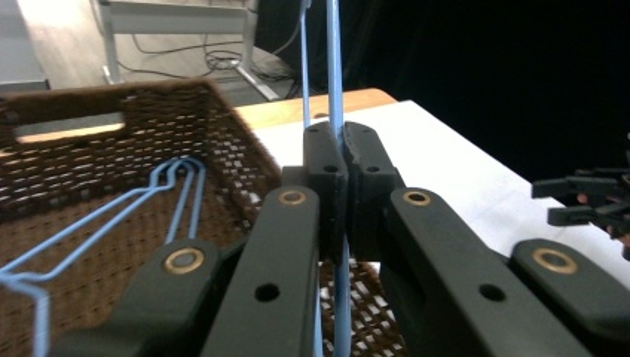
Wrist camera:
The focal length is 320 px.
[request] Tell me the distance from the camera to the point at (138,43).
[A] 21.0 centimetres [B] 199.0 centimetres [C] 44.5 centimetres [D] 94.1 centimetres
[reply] [B]
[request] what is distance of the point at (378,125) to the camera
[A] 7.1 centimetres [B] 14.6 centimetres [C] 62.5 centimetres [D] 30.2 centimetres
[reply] [C]
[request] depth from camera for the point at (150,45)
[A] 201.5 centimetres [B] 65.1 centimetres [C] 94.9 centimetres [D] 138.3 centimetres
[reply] [A]
